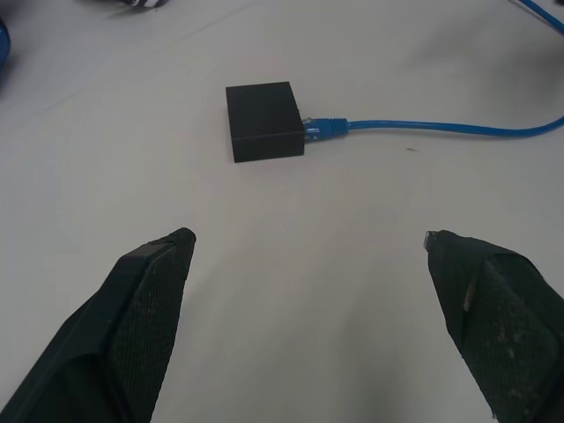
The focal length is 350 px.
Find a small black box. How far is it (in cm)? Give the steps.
Position in the image: (265, 121)
Edge pixels: (230, 125), (300, 117)
Apparent span = √((300 - 230)² + (125 - 117)²) = 70 px
True span ≈ 4.4 cm
Distance = focal length × true span / apparent span = 350 × 4.4 / 70 = 22.0 cm
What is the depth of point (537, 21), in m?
0.340
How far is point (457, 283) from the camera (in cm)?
8.4
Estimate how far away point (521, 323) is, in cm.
6.2
